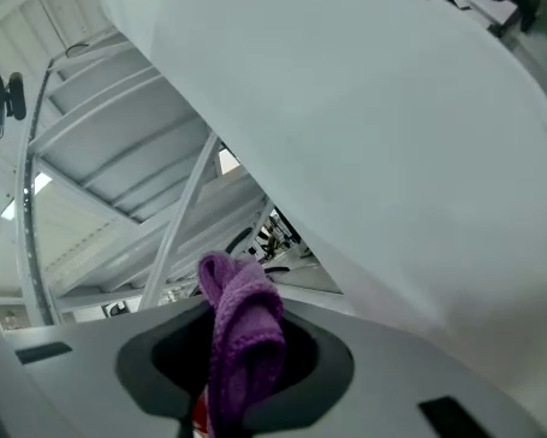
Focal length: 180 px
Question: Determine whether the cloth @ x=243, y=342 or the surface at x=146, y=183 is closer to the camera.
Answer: The cloth @ x=243, y=342.

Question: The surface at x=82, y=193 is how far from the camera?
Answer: 42.8 cm.

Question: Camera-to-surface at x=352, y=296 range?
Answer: 18.7 cm.

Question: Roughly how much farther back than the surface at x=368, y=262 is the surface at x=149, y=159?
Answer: 45.7 cm.

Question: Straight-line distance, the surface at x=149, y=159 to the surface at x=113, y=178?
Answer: 16.5 cm.

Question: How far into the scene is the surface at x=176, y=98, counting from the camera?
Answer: 45.9 cm.

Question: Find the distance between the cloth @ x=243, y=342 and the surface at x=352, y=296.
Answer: 15.5 cm.

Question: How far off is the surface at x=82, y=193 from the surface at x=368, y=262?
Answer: 80.7 cm.

